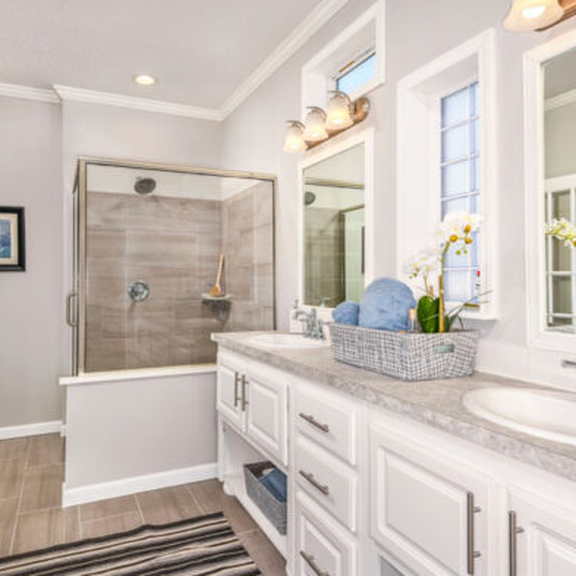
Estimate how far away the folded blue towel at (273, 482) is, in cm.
210.5
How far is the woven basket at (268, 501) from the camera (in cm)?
210.9
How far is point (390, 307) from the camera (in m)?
1.549
